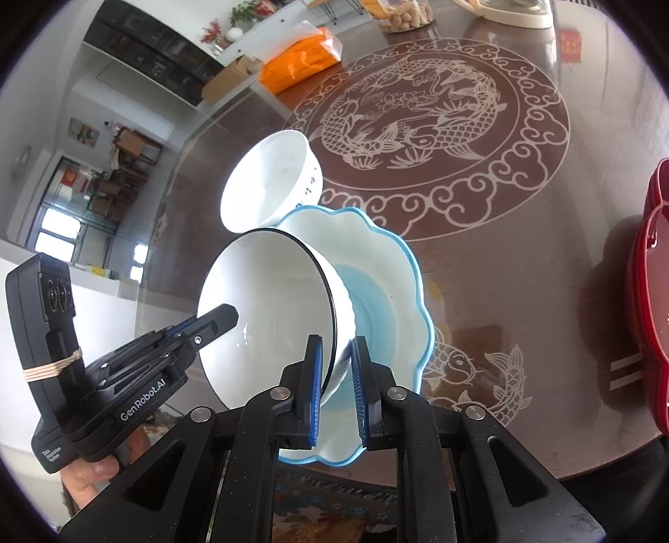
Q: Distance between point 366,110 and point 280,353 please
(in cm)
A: Close to 26.9 centimetres.
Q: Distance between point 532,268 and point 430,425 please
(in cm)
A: Close to 14.0 centimetres.
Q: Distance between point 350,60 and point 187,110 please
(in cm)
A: Close to 442.0 centimetres.
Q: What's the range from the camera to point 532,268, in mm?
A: 136 millimetres, roughly.
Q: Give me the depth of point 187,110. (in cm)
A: Its depth is about 312.7 centimetres.
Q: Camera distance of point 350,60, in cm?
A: Roughly 30.7 centimetres from the viewpoint.
